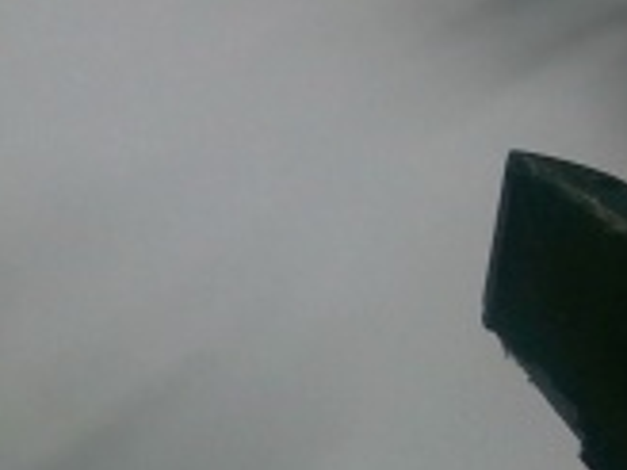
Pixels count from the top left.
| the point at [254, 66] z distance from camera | 12 inches |
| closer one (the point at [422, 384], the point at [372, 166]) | the point at [422, 384] |
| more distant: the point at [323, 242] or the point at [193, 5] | the point at [193, 5] |
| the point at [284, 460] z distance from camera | 8 inches |
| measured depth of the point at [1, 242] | 8 inches |
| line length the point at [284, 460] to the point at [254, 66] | 6 inches |
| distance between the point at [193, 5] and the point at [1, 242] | 5 inches |
